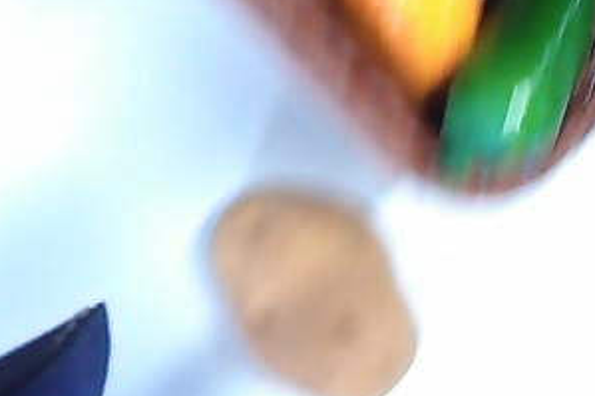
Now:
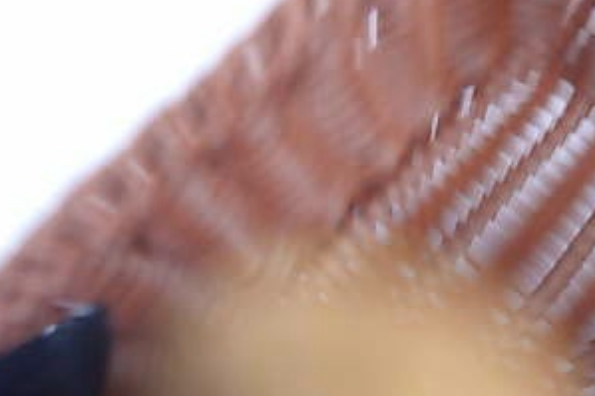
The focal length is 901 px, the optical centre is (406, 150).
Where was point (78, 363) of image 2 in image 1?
on the gripper
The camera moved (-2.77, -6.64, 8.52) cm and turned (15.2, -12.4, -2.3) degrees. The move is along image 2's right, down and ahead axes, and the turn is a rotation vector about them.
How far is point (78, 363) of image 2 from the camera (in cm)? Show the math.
Same point in image 1: it moves with the camera, so can't triangulate
Depth ≈ 11.5 cm
